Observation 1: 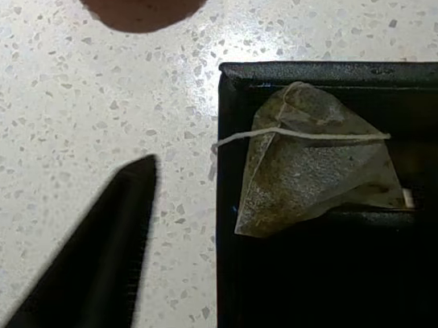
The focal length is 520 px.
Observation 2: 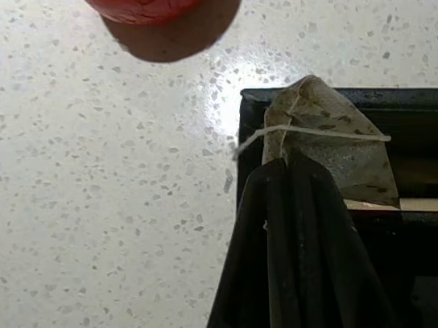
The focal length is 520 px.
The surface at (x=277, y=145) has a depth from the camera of 14.1 cm.
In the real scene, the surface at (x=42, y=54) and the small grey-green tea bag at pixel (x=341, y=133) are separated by 18.2 cm, point to point.
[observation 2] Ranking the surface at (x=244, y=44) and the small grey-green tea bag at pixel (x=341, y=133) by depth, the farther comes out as the surface at (x=244, y=44).
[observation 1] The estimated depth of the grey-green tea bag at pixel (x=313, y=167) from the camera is 12.6 cm.
